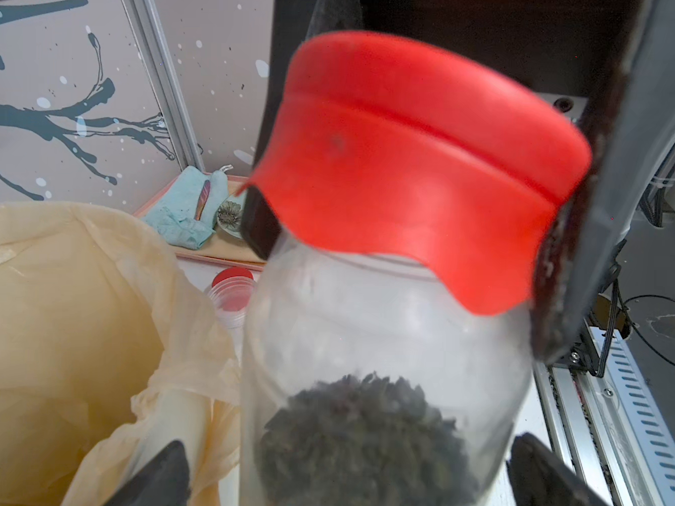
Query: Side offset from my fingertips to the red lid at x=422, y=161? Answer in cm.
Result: right by 1 cm
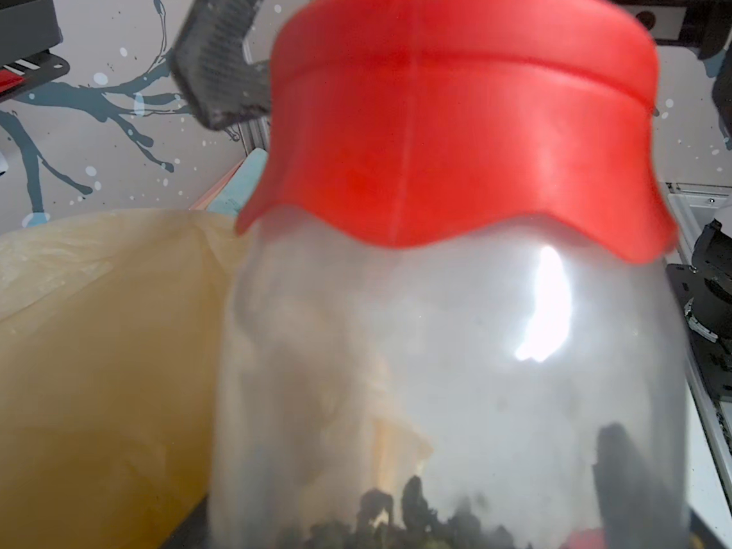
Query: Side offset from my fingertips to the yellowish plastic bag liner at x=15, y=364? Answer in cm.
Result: left by 22 cm
